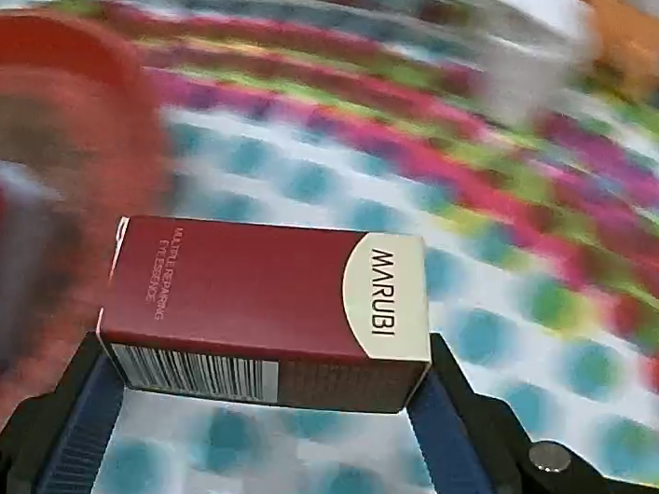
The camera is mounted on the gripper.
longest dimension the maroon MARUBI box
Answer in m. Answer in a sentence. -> The estimate for the length of the maroon MARUBI box is 0.060 meters.
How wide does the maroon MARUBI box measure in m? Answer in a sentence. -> Side to side, the width of the maroon MARUBI box is about 0.036 meters.
